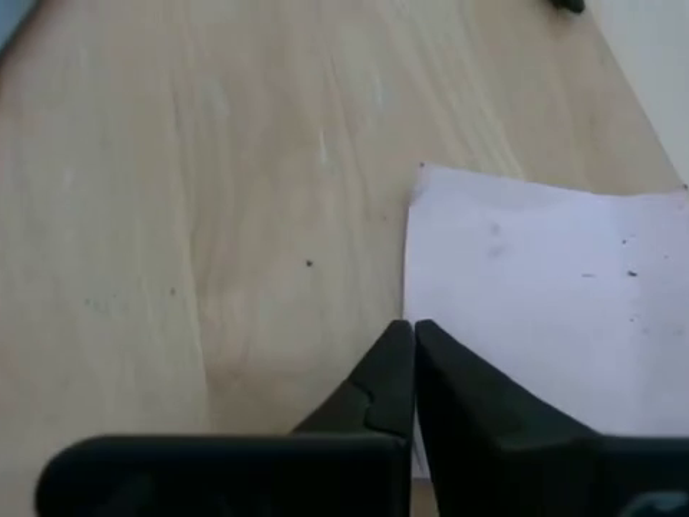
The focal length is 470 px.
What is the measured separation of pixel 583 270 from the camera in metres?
0.12

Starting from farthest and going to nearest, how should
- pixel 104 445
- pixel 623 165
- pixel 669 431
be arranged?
pixel 623 165, pixel 669 431, pixel 104 445

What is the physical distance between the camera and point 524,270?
0.404 ft

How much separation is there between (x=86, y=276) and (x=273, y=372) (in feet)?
0.18

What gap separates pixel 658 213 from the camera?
0.420 ft

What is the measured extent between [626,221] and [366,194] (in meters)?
0.07

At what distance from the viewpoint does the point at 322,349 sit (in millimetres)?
120

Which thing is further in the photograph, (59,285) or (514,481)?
(59,285)

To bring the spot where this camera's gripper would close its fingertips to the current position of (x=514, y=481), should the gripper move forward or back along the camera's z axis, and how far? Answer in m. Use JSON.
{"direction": "back", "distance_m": 0.059}

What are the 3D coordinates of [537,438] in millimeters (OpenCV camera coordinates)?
(24, 22, 55)

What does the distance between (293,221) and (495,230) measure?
5.6cm

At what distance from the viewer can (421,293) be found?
0.12 meters

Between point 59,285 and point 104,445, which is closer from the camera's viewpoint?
point 104,445

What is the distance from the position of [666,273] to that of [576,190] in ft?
0.11

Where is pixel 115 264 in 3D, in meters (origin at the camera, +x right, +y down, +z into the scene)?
(-0.061, 0.002, 0.126)

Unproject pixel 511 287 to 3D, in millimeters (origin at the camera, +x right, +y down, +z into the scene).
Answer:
(45, 8, 122)

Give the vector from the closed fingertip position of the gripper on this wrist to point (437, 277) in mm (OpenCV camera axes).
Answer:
(9, -14, 15)

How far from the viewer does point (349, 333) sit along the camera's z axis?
121 millimetres

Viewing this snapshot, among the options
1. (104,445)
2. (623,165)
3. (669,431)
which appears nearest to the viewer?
(104,445)

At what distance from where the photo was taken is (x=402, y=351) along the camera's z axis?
0.282 feet

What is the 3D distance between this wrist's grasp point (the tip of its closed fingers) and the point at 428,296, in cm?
1.8

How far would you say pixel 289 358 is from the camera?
0.12 m

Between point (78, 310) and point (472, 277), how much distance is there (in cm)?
10.3

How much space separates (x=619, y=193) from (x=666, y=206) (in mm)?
14

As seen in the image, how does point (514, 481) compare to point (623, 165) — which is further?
point (623, 165)

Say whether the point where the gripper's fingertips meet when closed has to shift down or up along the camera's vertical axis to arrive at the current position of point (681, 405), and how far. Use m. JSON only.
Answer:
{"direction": "down", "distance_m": 0.018}

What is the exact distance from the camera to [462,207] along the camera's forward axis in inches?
5.10
